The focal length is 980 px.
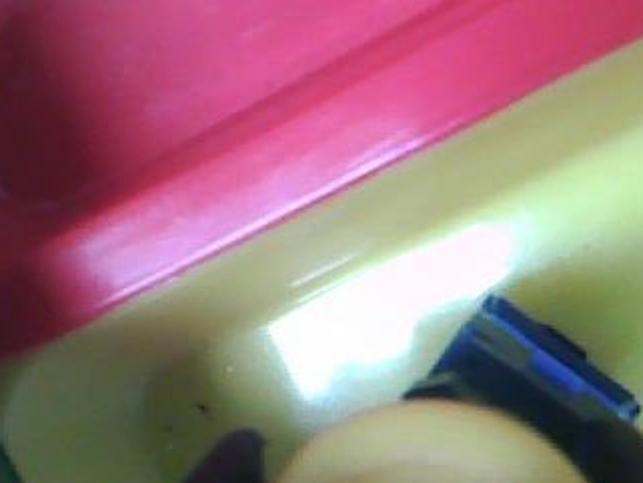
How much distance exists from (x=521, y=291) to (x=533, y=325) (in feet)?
0.04

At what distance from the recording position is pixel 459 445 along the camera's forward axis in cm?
10.1

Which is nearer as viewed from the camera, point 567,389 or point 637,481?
point 637,481

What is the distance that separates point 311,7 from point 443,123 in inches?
1.93

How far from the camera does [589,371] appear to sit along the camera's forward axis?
0.516 ft

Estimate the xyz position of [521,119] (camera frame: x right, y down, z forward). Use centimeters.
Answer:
(3.2, -2.0, 15.5)

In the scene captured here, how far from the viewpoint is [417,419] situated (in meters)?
0.10

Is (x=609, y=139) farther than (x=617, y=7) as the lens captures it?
Yes

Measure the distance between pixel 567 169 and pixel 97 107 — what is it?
0.09 m

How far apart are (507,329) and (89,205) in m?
0.08

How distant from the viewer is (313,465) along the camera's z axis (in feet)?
0.34

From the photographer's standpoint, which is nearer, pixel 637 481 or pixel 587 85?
pixel 637 481

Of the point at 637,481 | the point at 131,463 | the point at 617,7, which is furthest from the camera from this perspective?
the point at 131,463

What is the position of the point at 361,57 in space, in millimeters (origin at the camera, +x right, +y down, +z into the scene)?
(7, -33, 177)

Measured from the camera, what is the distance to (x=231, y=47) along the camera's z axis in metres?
0.19

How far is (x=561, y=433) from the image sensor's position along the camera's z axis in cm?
14.1

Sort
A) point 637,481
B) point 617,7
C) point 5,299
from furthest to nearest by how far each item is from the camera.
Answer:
point 5,299
point 617,7
point 637,481

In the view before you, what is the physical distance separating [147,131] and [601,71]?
0.09m

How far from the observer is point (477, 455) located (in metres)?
0.10

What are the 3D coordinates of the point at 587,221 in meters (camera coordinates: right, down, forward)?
(0.048, -0.004, 0.174)

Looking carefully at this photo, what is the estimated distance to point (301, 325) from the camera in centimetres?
18.8

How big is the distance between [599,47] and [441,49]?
0.02m

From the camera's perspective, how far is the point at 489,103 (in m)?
0.15
